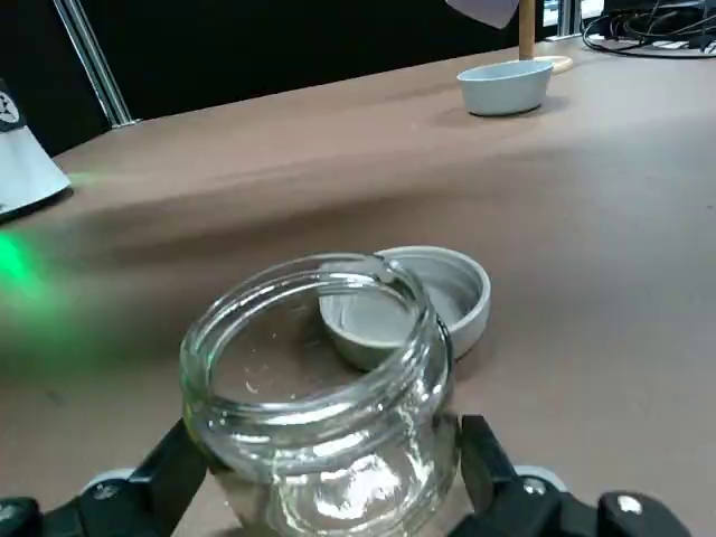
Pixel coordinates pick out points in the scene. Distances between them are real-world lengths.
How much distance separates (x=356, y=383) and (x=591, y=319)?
144mm

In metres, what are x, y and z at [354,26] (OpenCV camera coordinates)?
(-0.013, -0.580, 1.022)

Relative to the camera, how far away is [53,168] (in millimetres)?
575

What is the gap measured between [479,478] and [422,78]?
915 mm

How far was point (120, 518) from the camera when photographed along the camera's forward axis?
0.086m

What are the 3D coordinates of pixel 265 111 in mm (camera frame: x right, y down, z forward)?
(-197, -335, 909)

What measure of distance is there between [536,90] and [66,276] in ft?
1.790

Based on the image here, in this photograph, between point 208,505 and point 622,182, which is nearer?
point 208,505

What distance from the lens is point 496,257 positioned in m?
0.267

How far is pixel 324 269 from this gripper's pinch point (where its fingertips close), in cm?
5.9

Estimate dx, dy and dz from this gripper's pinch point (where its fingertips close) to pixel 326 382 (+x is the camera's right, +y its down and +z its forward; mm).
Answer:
(-6, -6, 33)

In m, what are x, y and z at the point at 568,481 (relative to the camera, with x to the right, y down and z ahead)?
(0.070, 0.070, 0.143)

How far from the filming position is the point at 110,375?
0.775ft

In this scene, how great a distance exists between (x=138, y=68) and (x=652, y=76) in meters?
1.103

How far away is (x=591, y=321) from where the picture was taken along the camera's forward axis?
20.5cm

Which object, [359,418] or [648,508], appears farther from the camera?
[359,418]

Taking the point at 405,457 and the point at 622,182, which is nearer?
the point at 405,457

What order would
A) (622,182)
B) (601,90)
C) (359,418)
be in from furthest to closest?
(601,90), (622,182), (359,418)

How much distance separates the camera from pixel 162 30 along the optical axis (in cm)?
103.7

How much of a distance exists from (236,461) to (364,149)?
462mm

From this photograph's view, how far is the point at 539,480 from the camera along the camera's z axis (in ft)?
0.317

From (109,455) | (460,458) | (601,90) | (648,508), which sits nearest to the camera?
(648,508)

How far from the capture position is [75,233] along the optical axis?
1.496ft

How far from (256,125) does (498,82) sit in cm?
44.8

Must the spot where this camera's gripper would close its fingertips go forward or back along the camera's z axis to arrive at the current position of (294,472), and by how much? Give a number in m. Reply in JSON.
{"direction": "back", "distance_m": 0.045}

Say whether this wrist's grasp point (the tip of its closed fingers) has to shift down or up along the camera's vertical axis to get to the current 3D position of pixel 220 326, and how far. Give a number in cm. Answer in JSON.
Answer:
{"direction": "up", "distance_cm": 3.4}

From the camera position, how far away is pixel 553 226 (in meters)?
0.288
